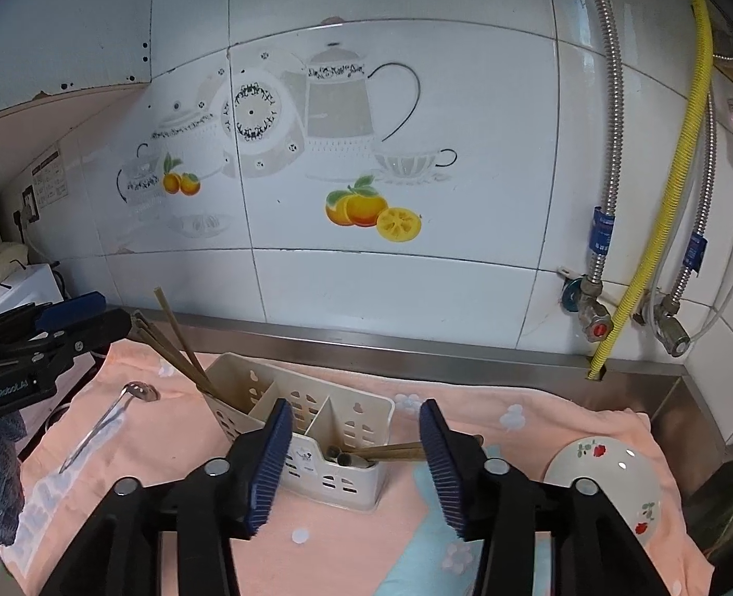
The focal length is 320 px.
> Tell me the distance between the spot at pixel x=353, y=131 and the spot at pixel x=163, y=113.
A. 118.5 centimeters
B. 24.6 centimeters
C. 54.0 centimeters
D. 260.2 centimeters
B
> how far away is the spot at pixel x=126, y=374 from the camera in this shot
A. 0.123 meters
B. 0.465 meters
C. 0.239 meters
B
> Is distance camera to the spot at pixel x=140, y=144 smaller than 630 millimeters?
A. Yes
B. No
A
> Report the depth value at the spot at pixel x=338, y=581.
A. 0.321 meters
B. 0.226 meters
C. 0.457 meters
B
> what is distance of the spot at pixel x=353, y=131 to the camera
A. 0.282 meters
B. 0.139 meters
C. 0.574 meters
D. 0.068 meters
A
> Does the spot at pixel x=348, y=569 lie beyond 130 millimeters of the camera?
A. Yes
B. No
A
